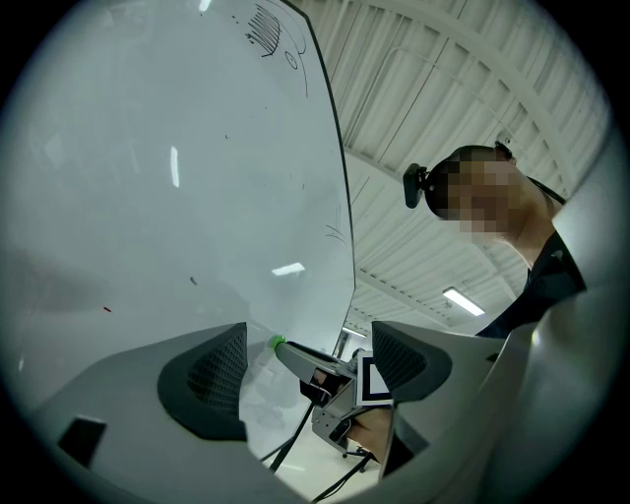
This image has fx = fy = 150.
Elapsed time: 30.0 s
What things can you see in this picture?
There is a whiteboard with some marks on it, a person wearing a head-mounted device, two gripper fingers, a green-tipped object, a black-and-white square marker, cables and ceiling lights.

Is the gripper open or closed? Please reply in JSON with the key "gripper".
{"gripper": "open"}

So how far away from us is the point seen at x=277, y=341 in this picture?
About 233 mm.

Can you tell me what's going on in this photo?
A wide fisheye view looks up past two gripper fingers at a marked whiteboard, with a green-tipped device near its surface and a person wearing a head-mounted device on the right.

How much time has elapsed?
The elapsed time is 30.0 s.

